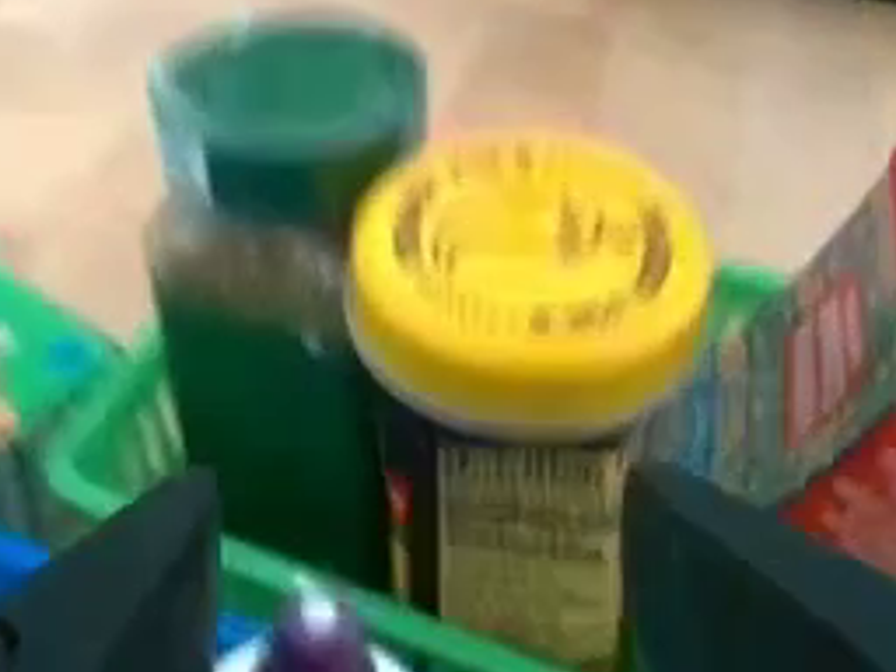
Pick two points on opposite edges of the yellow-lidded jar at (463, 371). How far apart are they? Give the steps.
Actual size ≈ 3.7 cm
Edge pixels: (359, 345), (641, 417)
Size in pixels = √((641 - 359)² + (417 - 345)²) = 291 px
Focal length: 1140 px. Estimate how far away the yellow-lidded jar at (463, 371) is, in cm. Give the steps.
Depth = focal length · actual size / size in pixels = 1140 · 3.7 / 291 = 14.5 cm
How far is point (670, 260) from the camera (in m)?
0.147
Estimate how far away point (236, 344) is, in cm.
18.6
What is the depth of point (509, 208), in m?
0.154
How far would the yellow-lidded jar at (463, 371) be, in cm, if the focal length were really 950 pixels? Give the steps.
Depth = focal length · actual size / size in pixels = 950 · 3.7 / 291 = 12.1 cm
